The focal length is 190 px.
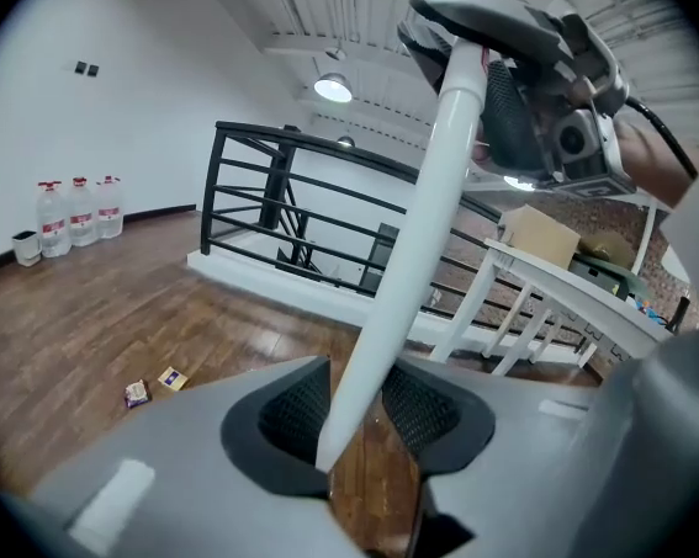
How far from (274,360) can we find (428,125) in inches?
203.28

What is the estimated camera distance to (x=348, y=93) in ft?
5.508

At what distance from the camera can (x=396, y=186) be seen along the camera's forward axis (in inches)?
210.87

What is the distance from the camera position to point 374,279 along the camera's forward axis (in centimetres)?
695.7

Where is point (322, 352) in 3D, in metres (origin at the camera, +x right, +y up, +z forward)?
(-0.136, -0.374, 0.905)

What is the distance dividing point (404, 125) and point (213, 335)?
4.997 metres

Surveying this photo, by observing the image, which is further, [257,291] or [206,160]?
[206,160]

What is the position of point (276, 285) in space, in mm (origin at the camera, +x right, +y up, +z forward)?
(-461, -42, 1140)

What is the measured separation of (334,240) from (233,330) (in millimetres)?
5406

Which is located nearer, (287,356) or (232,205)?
(287,356)

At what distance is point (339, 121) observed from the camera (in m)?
4.652

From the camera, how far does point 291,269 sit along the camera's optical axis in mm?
1150

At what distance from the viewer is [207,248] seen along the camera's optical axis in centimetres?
111.5

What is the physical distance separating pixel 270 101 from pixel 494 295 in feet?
19.884

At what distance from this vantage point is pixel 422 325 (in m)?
1.224

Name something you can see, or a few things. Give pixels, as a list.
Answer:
- broom handle [416, 221]

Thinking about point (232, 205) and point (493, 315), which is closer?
point (232, 205)

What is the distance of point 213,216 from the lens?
1.025m
